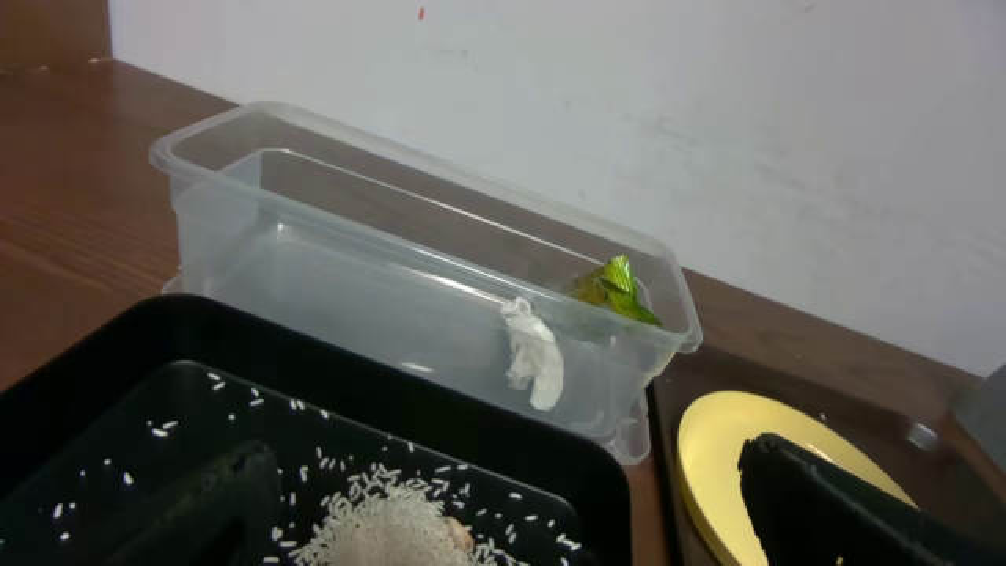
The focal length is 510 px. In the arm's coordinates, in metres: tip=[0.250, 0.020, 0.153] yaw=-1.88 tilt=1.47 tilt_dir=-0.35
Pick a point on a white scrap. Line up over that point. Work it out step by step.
White scrap: at (536, 363)
Where the gripper would land: below the image
Gap right in the image ≈ 0.056 m
Gap up in the image ≈ 0.165 m
Image right, in the arm's axes = (cos(yaw), sin(yaw)) = (cos(-1.88), sin(-1.88)) = (-0.304, -0.953)
Image up, in the arm's axes = (-sin(yaw), cos(yaw)) = (0.953, -0.304)
Move = gap right × image right + gap up × image up = 0.056 × (-0.304, -0.953) + 0.165 × (0.953, -0.304) = (0.140, -0.104) m
Goal = tip + move = (0.250, 0.020) + (0.140, -0.104) = (0.390, -0.084) m
Length of the move = √(0.140² + (-0.104)²) = 0.174 m
Already lined up (within 0.02 m)? 0.174 ≥ 0.02, so no
